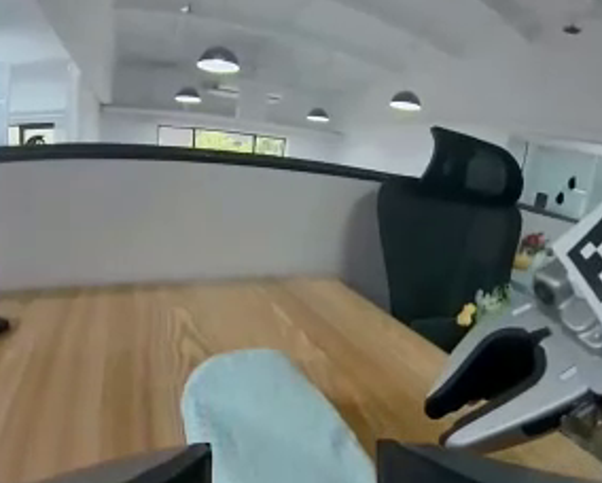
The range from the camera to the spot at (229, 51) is 3.55 m.
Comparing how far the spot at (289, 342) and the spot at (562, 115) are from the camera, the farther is the spot at (562, 115).
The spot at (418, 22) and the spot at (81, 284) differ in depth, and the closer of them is the spot at (81, 284).
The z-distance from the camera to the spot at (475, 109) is 4.70 m.
